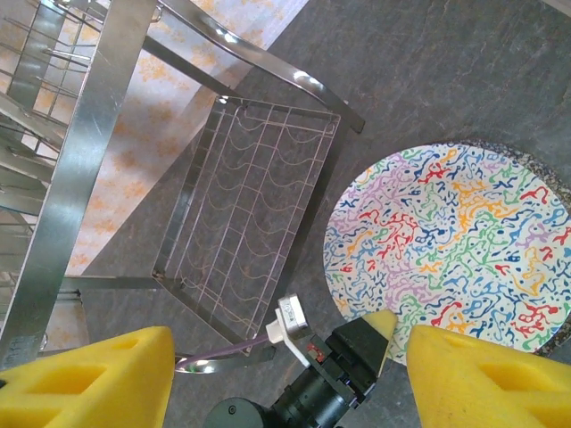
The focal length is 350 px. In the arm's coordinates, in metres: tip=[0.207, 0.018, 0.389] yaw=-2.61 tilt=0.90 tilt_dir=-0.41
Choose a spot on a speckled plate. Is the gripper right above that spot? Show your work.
Speckled plate: at (449, 236)
Going straight down, the gripper lands at: (489, 304)
Gap right in the picture ≈ -0.033 m
Gap up in the picture ≈ 0.078 m
Picture right, in the arm's axes = (cos(yaw), sin(yaw)) = (cos(-2.61), sin(-2.61)) = (-0.862, -0.507)
Picture up, in the arm's axes = (-sin(yaw), cos(yaw)) = (0.507, -0.862)
Move = gap right × picture right + gap up × picture up = -0.033 × (-0.862, -0.507) + 0.078 × (0.507, -0.862) = (0.068, -0.051) m
Goal = tip + move = (0.207, 0.018) + (0.068, -0.051) = (0.275, -0.033) m
Distance to move = √(0.068² + (-0.051)²) = 0.085 m
Lined up (within 0.02 m)? 0.085 ≥ 0.02, so no
